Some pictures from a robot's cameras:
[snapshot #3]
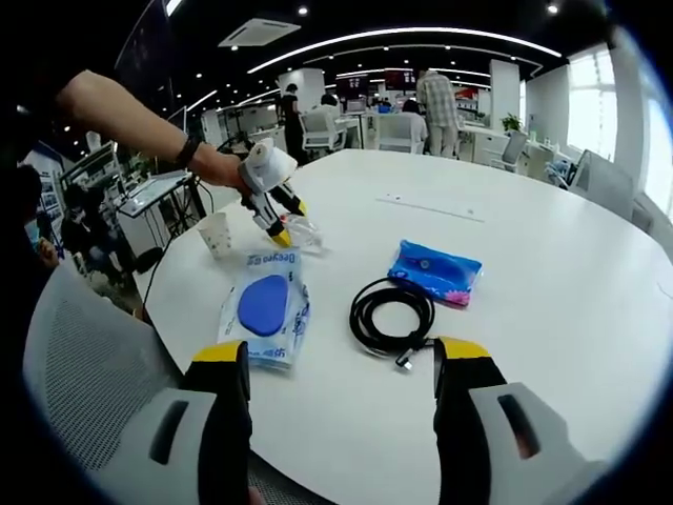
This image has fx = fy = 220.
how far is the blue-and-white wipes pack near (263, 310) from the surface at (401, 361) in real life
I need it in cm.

Roughly 19.0cm

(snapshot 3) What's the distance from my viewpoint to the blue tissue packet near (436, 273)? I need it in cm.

Roughly 30.0cm

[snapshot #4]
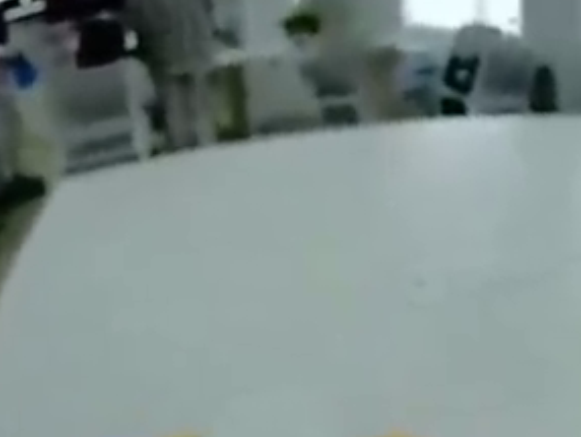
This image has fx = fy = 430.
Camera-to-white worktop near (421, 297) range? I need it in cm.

Roughly 38.9cm

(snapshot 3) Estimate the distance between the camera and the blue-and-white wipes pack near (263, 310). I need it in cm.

Roughly 28.5cm

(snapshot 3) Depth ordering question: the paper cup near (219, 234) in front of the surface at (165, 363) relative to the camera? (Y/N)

N

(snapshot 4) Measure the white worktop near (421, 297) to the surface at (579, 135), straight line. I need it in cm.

Roughly 87.8cm

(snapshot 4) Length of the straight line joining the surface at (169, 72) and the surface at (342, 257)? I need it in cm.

Roughly 209.7cm

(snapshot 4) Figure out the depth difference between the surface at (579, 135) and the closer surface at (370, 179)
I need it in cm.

Roughly 26.5cm

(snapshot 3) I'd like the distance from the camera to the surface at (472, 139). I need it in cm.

Roughly 221.0cm

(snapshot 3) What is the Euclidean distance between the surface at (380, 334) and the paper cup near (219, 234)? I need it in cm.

Roughly 34.4cm

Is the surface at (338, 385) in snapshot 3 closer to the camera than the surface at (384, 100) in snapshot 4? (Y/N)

Y

